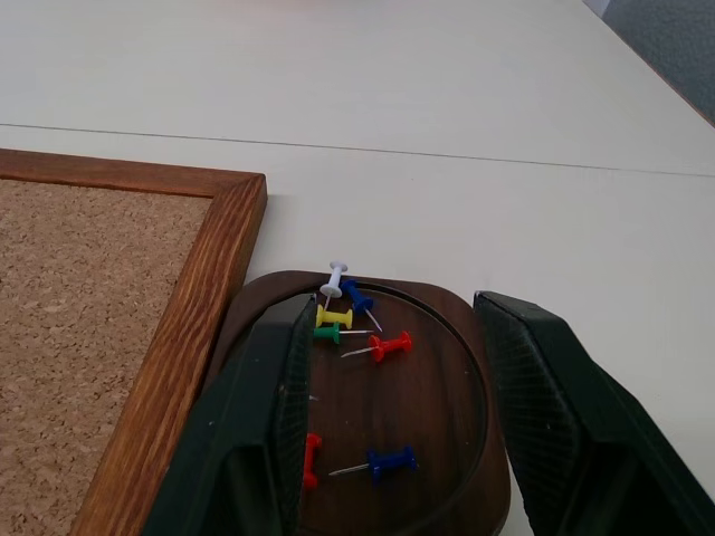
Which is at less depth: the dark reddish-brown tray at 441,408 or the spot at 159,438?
the spot at 159,438

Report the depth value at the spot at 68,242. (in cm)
17.5 cm

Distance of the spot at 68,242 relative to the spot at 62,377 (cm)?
6.2 cm

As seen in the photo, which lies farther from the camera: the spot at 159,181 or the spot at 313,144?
the spot at 313,144

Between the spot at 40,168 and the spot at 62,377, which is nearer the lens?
the spot at 62,377

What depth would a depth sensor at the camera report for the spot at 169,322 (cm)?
15.4 cm

